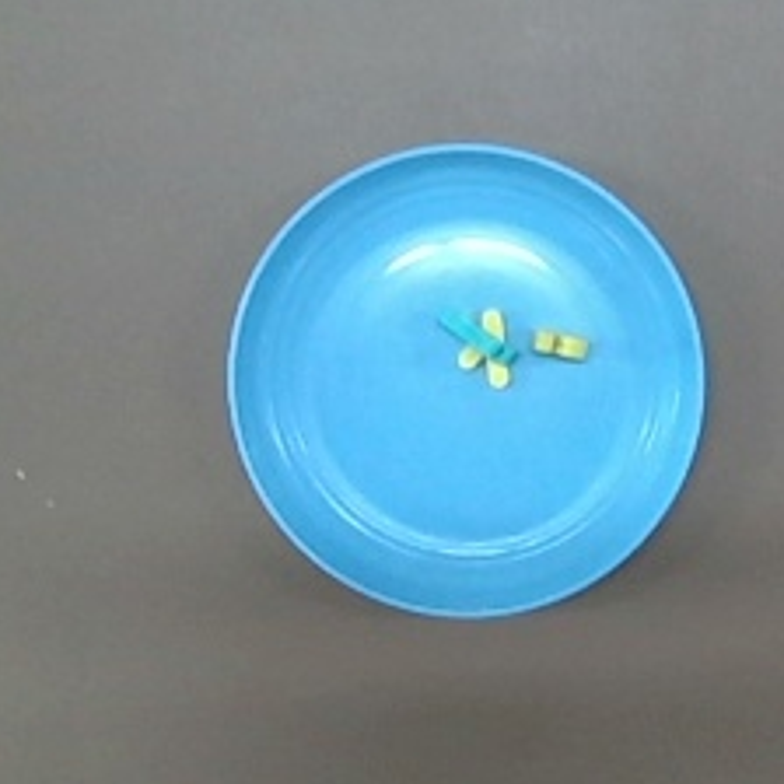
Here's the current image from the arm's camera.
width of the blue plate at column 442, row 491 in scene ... 0.196 m
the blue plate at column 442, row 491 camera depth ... 0.584 m
